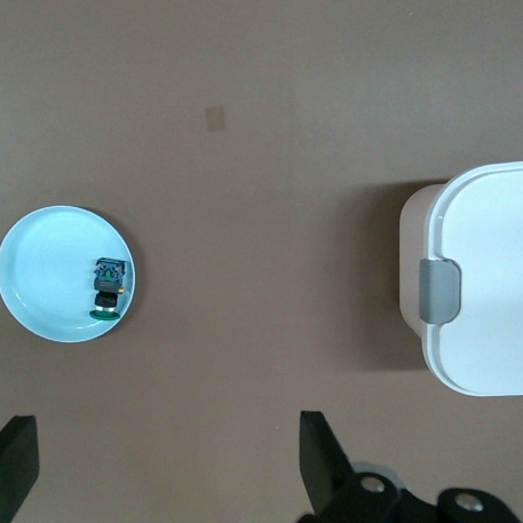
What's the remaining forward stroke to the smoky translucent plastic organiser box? I can't spot any smoky translucent plastic organiser box.
